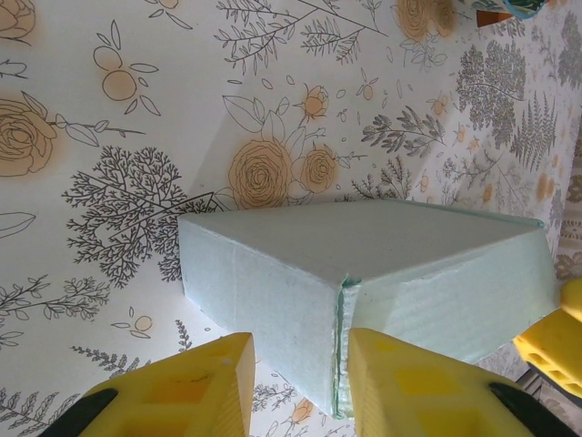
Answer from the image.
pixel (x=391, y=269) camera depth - 10.8 centimeters
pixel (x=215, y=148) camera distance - 16.9 centimeters
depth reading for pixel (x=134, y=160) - 14.7 centimeters
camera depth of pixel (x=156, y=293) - 16.2 centimeters
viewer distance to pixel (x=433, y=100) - 28.1 centimeters
